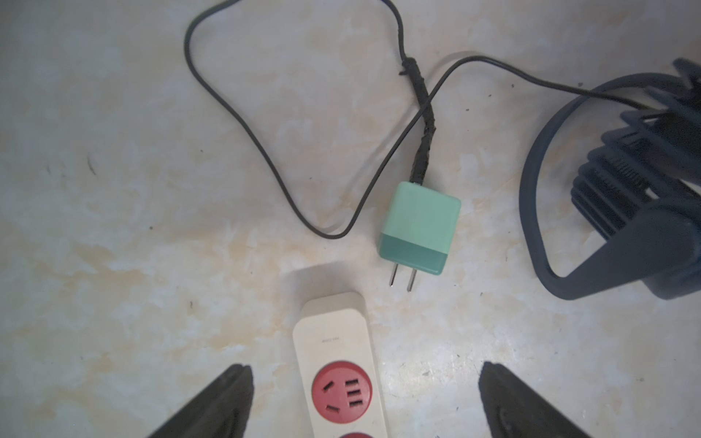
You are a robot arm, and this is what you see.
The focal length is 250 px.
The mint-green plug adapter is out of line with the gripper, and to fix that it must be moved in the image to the left.
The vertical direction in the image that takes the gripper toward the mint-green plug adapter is up.
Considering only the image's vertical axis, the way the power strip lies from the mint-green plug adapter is down.
